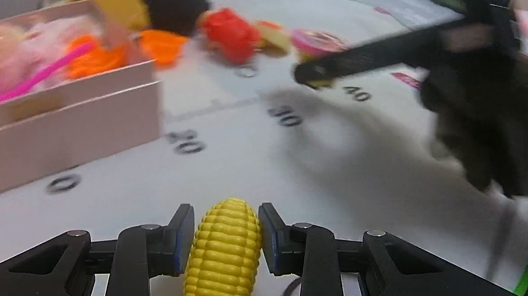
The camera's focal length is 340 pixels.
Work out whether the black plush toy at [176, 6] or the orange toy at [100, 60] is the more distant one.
The black plush toy

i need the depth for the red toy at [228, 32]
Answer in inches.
14.1 in

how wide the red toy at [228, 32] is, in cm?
4.5 cm

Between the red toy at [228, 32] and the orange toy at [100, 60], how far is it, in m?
0.149 m

